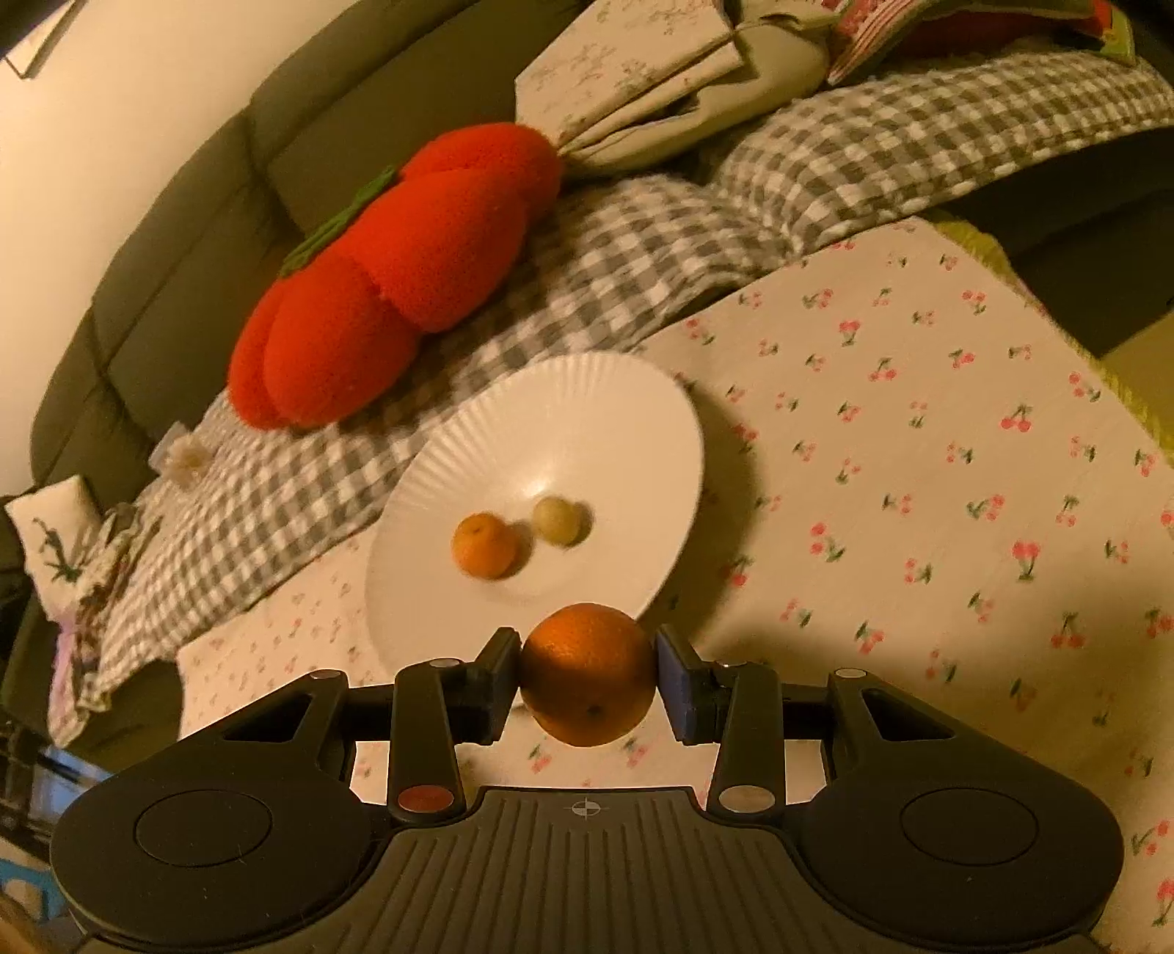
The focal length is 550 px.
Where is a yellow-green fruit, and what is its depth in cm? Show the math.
Location: (556, 518)
Opposite edges: (533, 512), (581, 529)
Apparent span = sqrt((581 - 533)^2 + (529 - 512)^2) = 51 px
Real span: about 2.7 cm
Distance from the camera = focal length * real span / apparent span = 550 * 2.7 / 51 = 29.1 cm
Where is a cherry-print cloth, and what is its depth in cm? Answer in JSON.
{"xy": [931, 501], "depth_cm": 20.3}
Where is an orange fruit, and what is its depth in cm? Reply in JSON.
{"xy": [588, 660], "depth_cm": 12.3}
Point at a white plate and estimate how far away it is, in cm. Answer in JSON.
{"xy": [601, 428], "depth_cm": 30.1}
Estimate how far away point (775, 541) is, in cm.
23.5
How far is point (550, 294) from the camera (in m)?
0.369
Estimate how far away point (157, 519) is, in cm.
73.0
